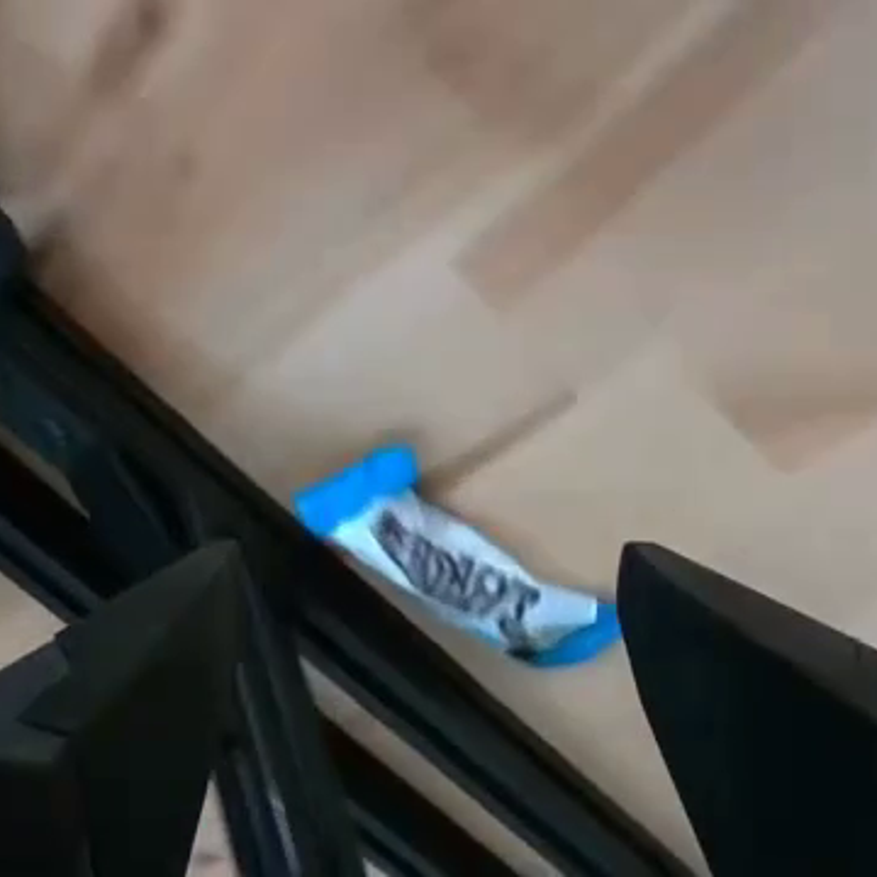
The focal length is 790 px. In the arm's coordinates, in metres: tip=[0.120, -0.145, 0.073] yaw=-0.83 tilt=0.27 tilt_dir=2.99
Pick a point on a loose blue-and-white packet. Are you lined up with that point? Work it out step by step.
Loose blue-and-white packet: pixel (454, 578)
Where the gripper would land: (492, 347)
Gap right in the picture ≈ -0.005 m
Gap up in the picture ≈ -0.059 m
Picture right, in the arm's axes = (cos(yaw), sin(yaw)) = (cos(-0.83), sin(-0.83)) = (0.675, -0.738)
Picture up, in the arm's axes = (-sin(yaw), cos(yaw)) = (0.738, 0.675)
Move = gap right × picture right + gap up × picture up = -0.005 × (0.675, -0.738) + (-0.059) × (0.738, 0.675) = (-0.047, -0.036) m
Goal = tip + move = (0.120, -0.145) + (-0.047, -0.036) = (0.073, -0.181) m
Distance to move = √((-0.047)² + (-0.036)²) = 0.059 m
Lined up (within 0.02 m)? 0.059 ≥ 0.02, so no
